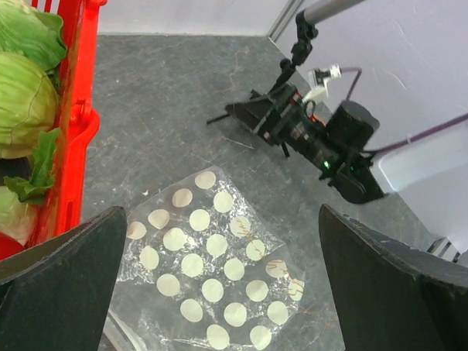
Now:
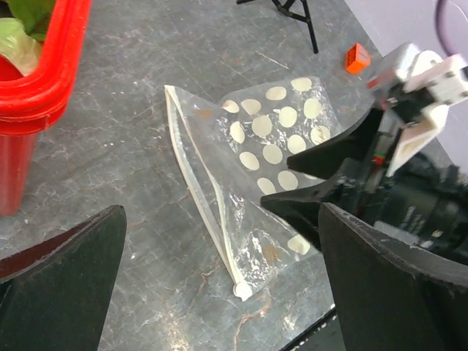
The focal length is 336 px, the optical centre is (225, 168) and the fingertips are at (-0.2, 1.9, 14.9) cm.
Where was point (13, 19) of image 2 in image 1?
[9, 190]
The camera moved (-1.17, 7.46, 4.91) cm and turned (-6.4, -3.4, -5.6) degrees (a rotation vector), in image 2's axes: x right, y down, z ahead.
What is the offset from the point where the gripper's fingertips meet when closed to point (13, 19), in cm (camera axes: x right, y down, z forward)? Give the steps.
Match in image 1: (9, 190)
Lens distortion: small
With the camera's turn undone = (9, 190) rotated by (6.4, 3.4, 5.6) degrees = (36, 133)
Disparity in y = 133 - 19 = 114 px
Pixels from centre = 133 - 168 = -35 px
Depth = (focal length * move down - pixels from centre * move ahead) / disparity = (336 * 7.46 - (-35) * 4.91) / 114 = (2506.56 - (-171.85)) / 114 = 2678.41 / 114 = 23.5 cm
Right of the camera ~ -15.0 cm
Down from the camera ~ -10.5 cm
Offset = (right, down, depth) - fingertips = (-15.0, -10.5, 23.5) - (-0.2, 1.9, 14.9) = (-14.8, -12.4, 8.6) cm
Would the fingertips close on that exact spot? no
